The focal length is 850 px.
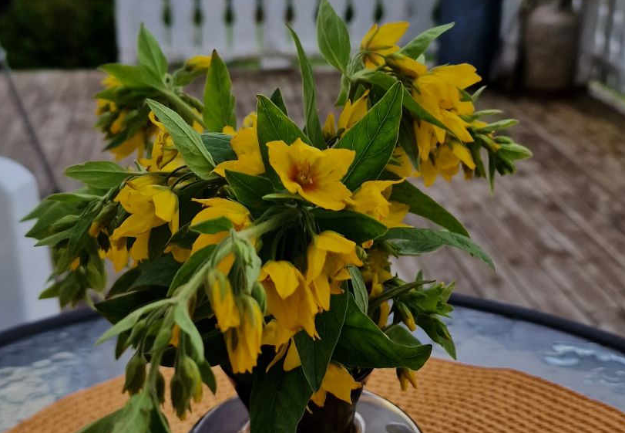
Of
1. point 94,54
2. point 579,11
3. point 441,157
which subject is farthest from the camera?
point 94,54

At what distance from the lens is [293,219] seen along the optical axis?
0.46m

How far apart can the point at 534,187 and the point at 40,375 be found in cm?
240

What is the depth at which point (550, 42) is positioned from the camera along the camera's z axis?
3.94 m

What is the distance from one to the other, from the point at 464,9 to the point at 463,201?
1.44 metres

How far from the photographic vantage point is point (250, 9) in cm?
452

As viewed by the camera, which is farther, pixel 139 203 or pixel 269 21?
pixel 269 21

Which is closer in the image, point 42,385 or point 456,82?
point 456,82

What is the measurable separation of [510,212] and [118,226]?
8.07 ft

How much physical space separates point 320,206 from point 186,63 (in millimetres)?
309

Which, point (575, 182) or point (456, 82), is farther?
point (575, 182)

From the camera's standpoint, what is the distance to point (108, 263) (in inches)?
92.7

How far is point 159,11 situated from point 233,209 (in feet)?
13.9

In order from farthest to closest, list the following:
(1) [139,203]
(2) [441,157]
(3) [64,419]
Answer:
(3) [64,419] > (2) [441,157] > (1) [139,203]

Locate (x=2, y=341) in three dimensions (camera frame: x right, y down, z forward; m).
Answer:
(-0.36, 0.15, 1.00)

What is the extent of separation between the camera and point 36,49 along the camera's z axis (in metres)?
5.91

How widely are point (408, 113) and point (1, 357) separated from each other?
65 centimetres

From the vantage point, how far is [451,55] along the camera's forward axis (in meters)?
4.17

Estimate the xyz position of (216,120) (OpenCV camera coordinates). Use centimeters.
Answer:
(-7, -7, 60)

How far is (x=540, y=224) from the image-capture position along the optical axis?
2.75 m

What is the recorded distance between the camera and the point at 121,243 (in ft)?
1.72

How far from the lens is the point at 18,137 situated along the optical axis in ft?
11.5

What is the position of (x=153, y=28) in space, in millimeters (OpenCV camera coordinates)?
(-829, -977, 4367)
